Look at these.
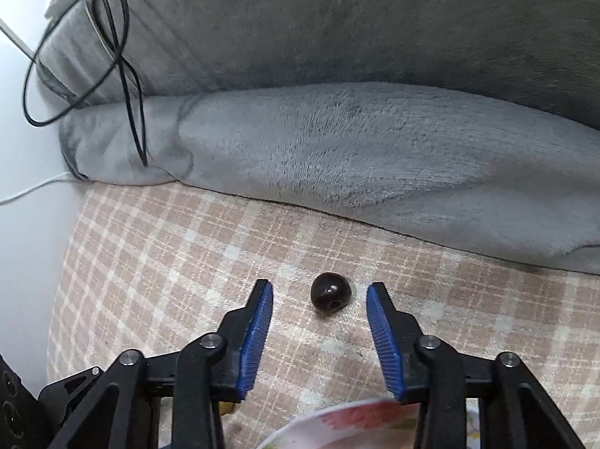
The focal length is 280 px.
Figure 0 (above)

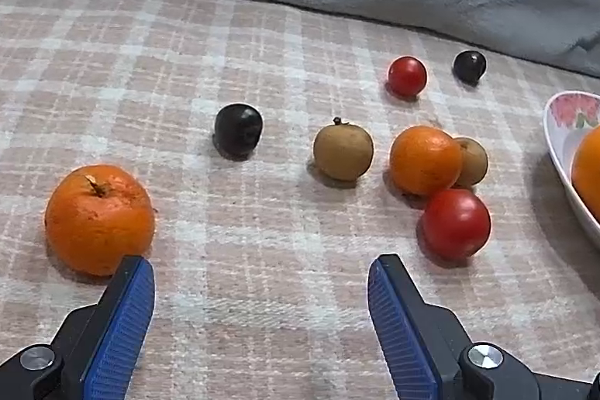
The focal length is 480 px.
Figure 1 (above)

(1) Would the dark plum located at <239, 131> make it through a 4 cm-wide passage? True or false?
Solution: True.
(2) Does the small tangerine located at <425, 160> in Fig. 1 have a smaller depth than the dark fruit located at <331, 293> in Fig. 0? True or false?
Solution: False.
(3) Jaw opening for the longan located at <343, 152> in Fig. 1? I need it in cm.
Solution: 2.9 cm.
